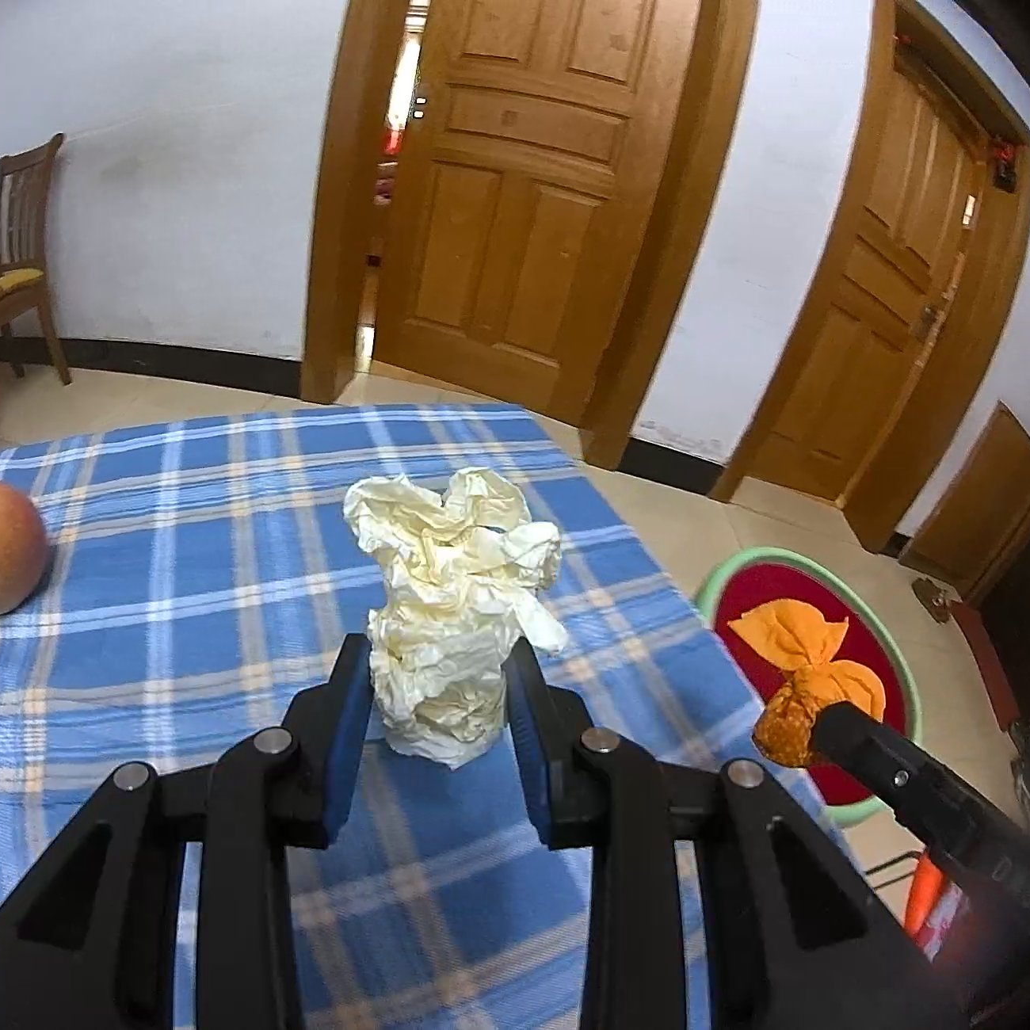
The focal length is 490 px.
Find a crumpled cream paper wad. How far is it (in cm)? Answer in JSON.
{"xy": [457, 610], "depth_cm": 10.9}
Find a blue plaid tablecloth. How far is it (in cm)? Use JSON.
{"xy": [172, 634], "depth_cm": 20.3}
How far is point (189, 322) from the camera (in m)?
1.294
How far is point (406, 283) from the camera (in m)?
1.485
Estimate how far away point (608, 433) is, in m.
1.365
